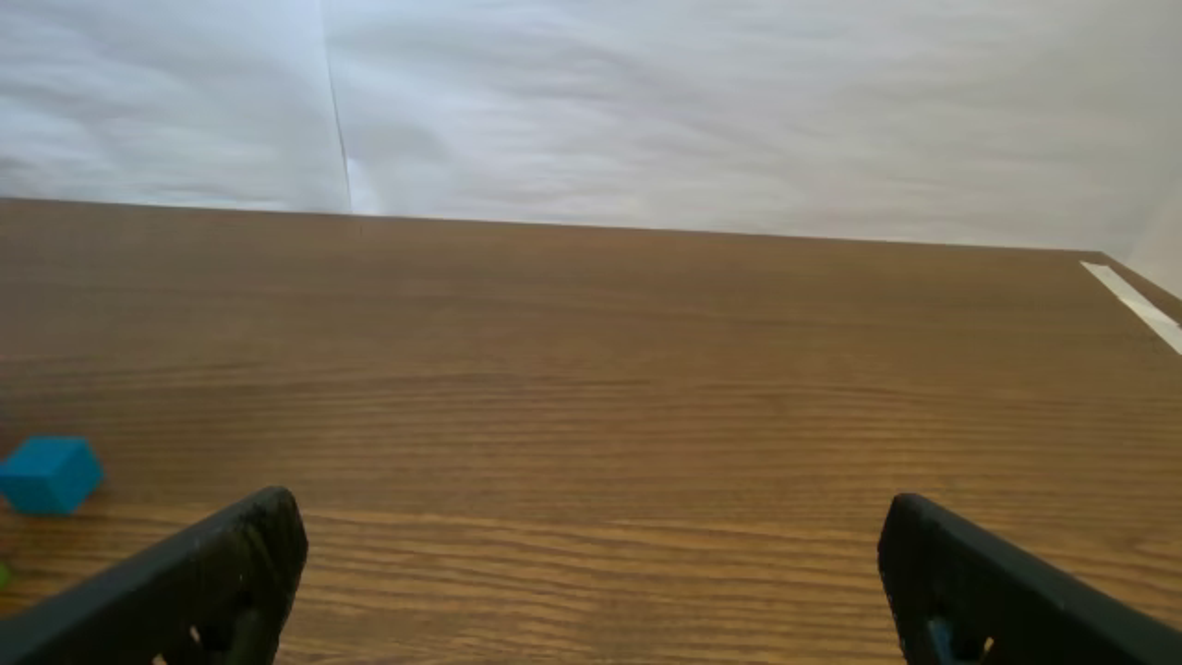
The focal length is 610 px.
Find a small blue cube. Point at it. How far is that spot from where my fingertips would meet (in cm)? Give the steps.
Where the fingertips would meet: at (589, 524), depth ≈ 9.9 cm
Small blue cube: at (50, 473), depth ≈ 28.9 cm
Ahead = object depth − fingertip depth = 28.9 − 9.9 = 19.0 cm
Right of the fingertips ≈ -25.9 cm
Down from the fingertips ≈ 3.4 cm
Distance = √(ahead² + right² + down²) = √(19.0² + (-25.9)² + 3.4²) = 32.3 cm
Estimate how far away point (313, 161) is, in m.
0.604
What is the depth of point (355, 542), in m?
0.296
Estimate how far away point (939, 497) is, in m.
0.340
